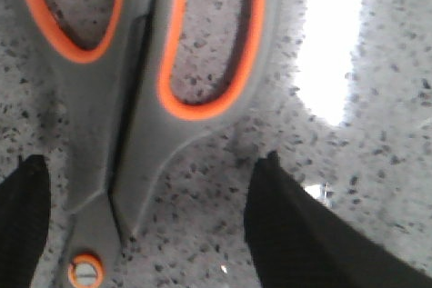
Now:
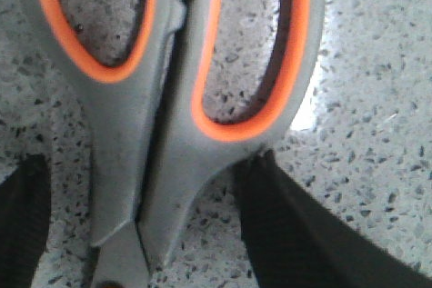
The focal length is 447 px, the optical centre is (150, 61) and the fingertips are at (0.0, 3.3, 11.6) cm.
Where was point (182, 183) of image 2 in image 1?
[150, 158]
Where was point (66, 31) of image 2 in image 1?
[46, 15]
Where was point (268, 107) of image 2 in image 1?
[230, 89]
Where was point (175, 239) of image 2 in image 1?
[144, 210]
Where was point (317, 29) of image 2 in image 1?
[274, 17]
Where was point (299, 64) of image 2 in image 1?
[257, 49]
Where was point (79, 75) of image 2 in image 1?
[56, 56]
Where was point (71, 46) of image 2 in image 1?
[49, 29]
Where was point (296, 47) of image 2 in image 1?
[254, 34]
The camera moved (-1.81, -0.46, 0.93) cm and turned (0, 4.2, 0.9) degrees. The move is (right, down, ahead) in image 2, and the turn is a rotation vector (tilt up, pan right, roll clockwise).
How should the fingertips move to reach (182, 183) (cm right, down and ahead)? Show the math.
In image 1: (150, 158)
Lens distortion: small
Without the rotation = (150, 158) rotated by (0, -4.2, -0.9) degrees = (119, 158)
Disparity in x = 119 - 182 = -63 px
Pixels from centre = 119 - 150 = -31 px
Depth = (focal length * move right - pixels from centre * move ahead) / disparity = (447 * (-1.81) - (-31) * 0.93) / (-63) = (-809.07 - (-28.83)) / (-63) = -780.24 / (-63) = 12.4 cm
Right of the camera = (x - centre x) * depth / focal length = (182 - 150) * 12.4 / 447 = 0.9 cm
Down from the camera = (y - centre y) * depth / focal length = (183 - 61) * 12.4 / 447 = 3.4 cm
Offset = (right, down, depth) - fingertips = (0.9, 3.4, 12.4) - (0.0, 3.3, 11.6) = (0.9, 0.1, 0.8) cm
Would the fingertips close on that exact spot? maybe
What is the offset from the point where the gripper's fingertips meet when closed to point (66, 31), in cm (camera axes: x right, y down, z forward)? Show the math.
In image 1: (46, 15)
Lens distortion: small
Without the rotation = (46, 15) rotated by (0, -4.2, -0.9) degrees = (10, 16)
Disparity in x = 10 - 66 = -56 px
Pixels from centre = 10 - 150 = -140 px
Depth = (focal length * move right - pixels from centre * move ahead) / disparity = (447 * (-1.81) - (-140) * 0.93) / (-56) = (-809.07 - (-130.2)) / (-56) = -678.87 / (-56) = 12.1 cm
Right of the camera = (x - centre x) * depth / focal length = (66 - 150) * 12.1 / 447 = -2.3 cm
Down from the camera = (y - centre y) * depth / focal length = (31 - 61) * 12.1 / 447 = -0.8 cm
Offset = (right, down, depth) - fingertips = (-2.3, -0.8, 12.1) - (0.0, 3.3, 11.6) = (-2.3, -4.1, 0.5) cm
Would the fingertips close on that exact spot? no
